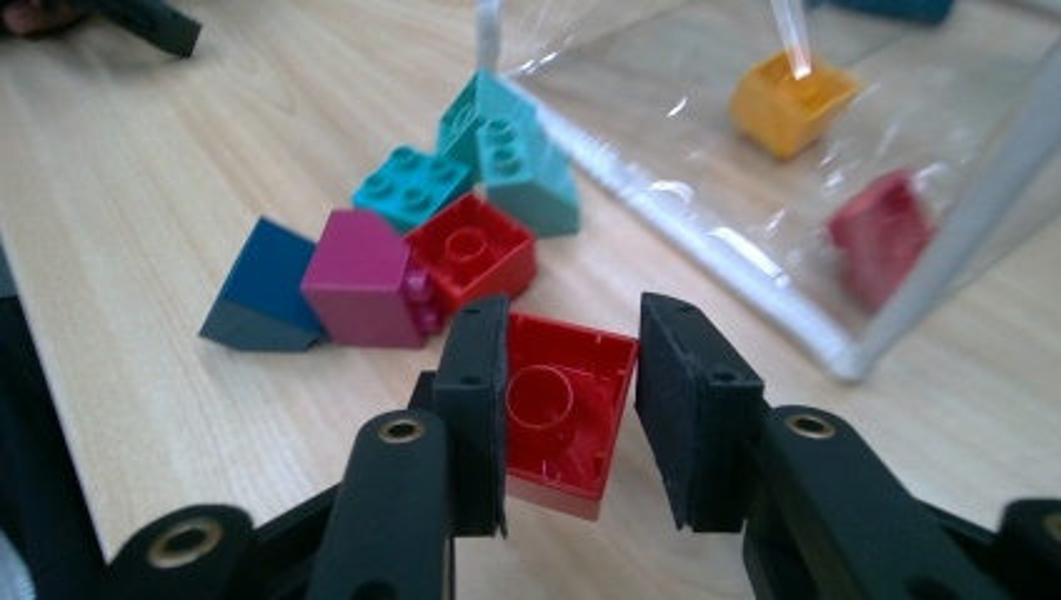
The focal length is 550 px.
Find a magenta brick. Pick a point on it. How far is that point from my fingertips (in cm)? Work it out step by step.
Where the fingertips would meet: pixel (572, 332), depth ≈ 11.2 cm
Magenta brick: pixel (366, 283), depth ≈ 15.0 cm
Ahead = object depth − fingertip depth = 15.0 − 11.2 = 3.8 cm
Right of the fingertips ≈ -5.4 cm
Down from the fingertips ≈ -1.1 cm
Straight-line distance = √(ahead² + right² + down²) = √(3.8² + (-5.4)² + (-1.1)²) = 6.7 cm
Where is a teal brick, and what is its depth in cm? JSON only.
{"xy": [419, 181], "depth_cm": 19.3}
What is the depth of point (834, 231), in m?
0.18
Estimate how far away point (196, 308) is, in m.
0.19
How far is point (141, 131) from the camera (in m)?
0.26
